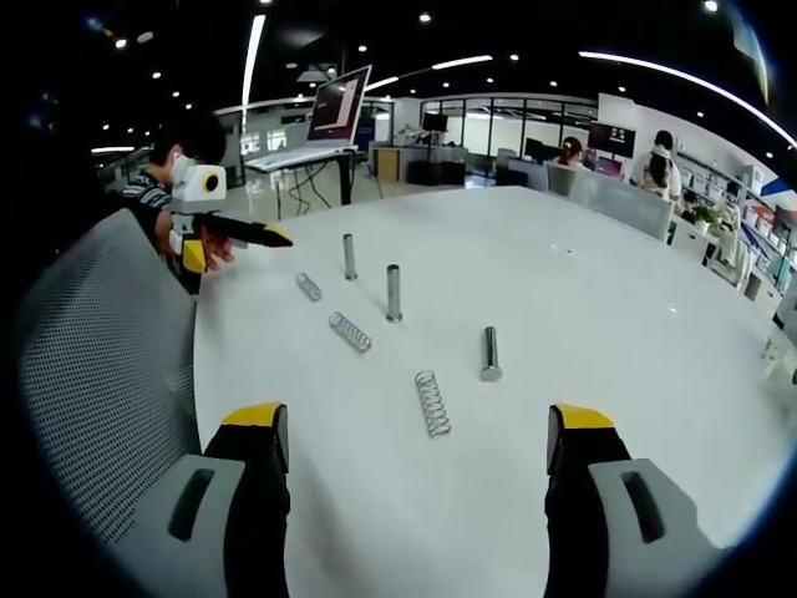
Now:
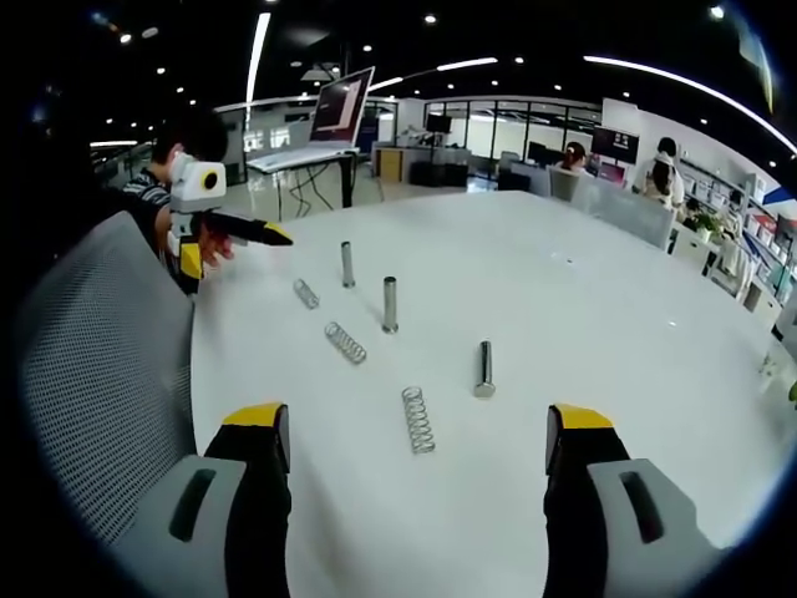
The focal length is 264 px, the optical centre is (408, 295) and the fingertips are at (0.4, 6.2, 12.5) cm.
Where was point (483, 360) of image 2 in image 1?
[488, 345]
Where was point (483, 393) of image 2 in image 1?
[490, 376]
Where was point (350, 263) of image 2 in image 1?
[352, 256]
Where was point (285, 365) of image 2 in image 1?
[289, 357]
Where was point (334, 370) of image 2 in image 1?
[338, 360]
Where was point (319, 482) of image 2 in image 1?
[318, 480]
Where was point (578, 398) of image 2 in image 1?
[580, 394]
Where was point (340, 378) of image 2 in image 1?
[344, 367]
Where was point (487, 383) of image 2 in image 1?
[494, 366]
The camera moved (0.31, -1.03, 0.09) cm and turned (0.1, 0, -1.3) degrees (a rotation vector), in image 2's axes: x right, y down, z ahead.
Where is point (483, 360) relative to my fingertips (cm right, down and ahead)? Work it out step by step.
Same point in image 1: (488, 345)
Lens distortion: small
Corrected for the turn = (488, 345) rotated by (-0.1, 0, 1.3) degrees = (487, 347)
Shift in y = 347 − 360 = -13 px
Pixels from centre = 347 − 295 = 52 px
Depth = (focal length × move down − pixels from centre × move ahead) / shift = (264 × (-1.03) − 52 × 0.09) / (-13) = (-271.92 − 4.68) / (-13) = -276.6 / (-13) = 21.3 cm
Right of the camera ≈ 6.4 cm
Down from the camera ≈ 5.6 cm
From the fingertips = (right, down, depth) − fingertips = (6.4, 5.6, 21.3) − (0.4, 6.2, 12.5) = (6.0, -0.6, 8.8) cm
Would closing now pinch that exact spot? no
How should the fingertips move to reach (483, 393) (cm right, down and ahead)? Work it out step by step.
Same point in image 1: (490, 376)
Lens distortion: too large to triangulate
Depth ≈ 19.7 cm
Right of the camera ≈ 6.1 cm
Down from the camera ≈ 7.9 cm
From the fingertips = (right, down, depth) − fingertips = (6.1, 7.9, 19.7) − (0.4, 6.2, 12.5) = (5.7, 1.7, 7.2) cm
Would closing now pinch that exact spot? no
